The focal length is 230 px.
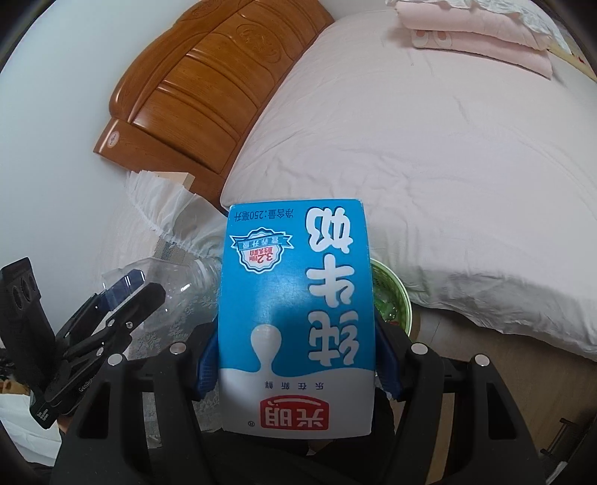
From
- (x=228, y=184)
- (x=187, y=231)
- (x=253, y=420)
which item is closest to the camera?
(x=253, y=420)

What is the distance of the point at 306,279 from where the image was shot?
0.092 m

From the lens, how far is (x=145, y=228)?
383mm

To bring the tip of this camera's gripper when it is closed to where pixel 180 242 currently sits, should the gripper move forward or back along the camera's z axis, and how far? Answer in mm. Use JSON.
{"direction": "forward", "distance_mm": 224}

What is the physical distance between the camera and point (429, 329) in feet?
2.509

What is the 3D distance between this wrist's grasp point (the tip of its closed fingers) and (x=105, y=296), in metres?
0.183

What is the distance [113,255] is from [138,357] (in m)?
0.334

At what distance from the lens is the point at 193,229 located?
36.8 centimetres

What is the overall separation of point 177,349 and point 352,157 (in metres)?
0.599

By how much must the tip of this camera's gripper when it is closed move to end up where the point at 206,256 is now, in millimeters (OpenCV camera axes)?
(-161, -17, 255)

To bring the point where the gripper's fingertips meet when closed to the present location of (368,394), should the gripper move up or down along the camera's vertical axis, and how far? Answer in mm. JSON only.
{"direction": "down", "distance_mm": 21}

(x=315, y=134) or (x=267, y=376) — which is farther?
(x=315, y=134)

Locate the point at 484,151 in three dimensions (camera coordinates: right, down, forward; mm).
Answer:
(455, -230, 387)

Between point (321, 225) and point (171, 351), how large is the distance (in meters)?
0.081

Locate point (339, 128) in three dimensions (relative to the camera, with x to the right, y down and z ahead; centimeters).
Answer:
(12.6, -35.3, 62.3)

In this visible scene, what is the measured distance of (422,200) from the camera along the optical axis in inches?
17.55

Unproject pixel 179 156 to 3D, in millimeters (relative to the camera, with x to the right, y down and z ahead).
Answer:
(-418, -314, 694)

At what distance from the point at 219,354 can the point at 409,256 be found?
44.2cm

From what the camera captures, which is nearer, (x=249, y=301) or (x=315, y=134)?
(x=249, y=301)

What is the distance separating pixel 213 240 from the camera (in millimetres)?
385

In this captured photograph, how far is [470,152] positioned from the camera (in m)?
0.407

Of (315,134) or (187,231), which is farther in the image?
(315,134)

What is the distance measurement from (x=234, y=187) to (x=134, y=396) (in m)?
0.792

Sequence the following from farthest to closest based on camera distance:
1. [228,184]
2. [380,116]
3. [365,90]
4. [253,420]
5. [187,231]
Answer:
[228,184]
[365,90]
[380,116]
[187,231]
[253,420]

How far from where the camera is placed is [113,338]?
97 millimetres

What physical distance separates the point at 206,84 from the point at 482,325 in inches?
46.56

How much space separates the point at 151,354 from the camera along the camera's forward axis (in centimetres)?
35.1
